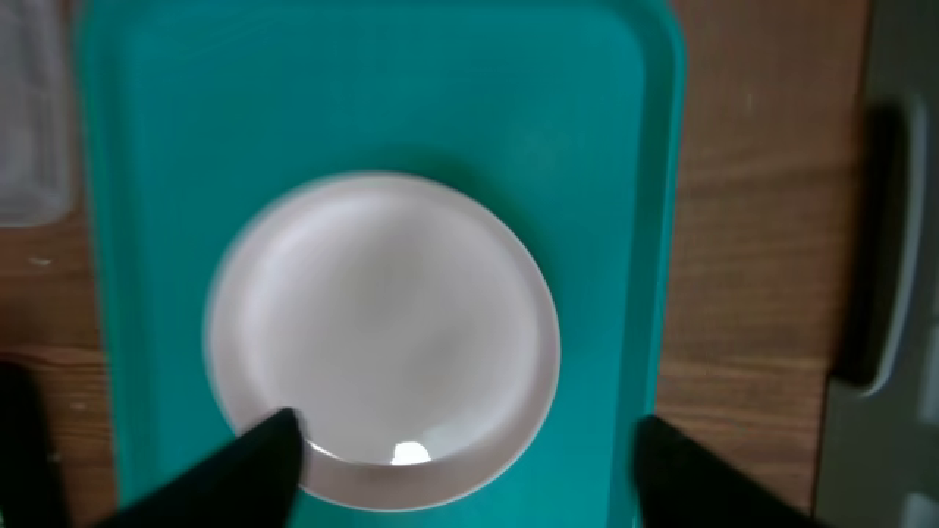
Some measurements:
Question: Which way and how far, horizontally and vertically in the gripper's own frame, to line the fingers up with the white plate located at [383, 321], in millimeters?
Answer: left: 50 mm, down: 74 mm

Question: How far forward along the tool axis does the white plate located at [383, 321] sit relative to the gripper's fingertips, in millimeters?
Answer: about 157 mm

